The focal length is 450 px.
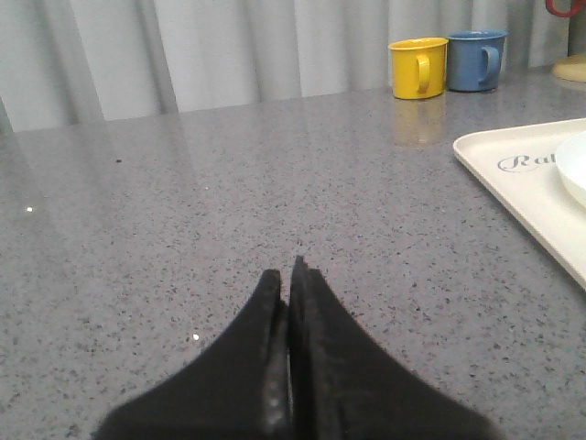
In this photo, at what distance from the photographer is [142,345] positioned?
233mm

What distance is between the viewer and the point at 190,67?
2.213 feet

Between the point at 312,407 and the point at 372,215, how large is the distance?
256 millimetres

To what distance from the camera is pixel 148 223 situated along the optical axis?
1.190 feet

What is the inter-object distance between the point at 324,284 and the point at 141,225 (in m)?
0.283

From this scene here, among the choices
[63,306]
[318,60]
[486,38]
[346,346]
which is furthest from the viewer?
[318,60]

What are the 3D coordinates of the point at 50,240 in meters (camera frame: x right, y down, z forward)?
(-0.191, 0.032, 0.356)

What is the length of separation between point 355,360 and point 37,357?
22.2cm

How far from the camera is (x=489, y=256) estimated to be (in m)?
0.262

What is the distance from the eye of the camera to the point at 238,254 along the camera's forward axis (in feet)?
0.986

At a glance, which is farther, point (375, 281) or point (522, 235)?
point (522, 235)

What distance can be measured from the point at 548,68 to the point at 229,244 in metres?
0.594

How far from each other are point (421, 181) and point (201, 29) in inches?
17.19

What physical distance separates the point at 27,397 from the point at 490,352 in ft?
0.696

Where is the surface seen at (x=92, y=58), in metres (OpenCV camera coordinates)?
(-0.297, -0.208, 0.666)

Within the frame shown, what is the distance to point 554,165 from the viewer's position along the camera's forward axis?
357 mm

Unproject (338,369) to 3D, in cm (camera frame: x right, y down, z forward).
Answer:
(0.7, 2.7, 7.1)

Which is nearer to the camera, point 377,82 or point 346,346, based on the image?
point 346,346

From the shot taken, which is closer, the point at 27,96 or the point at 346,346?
the point at 346,346

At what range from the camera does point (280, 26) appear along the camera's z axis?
661 millimetres

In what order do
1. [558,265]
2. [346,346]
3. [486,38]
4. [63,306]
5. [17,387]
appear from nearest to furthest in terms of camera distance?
1. [346,346]
2. [17,387]
3. [558,265]
4. [63,306]
5. [486,38]

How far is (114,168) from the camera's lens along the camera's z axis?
50.3 cm

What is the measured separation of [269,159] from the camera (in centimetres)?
46.2
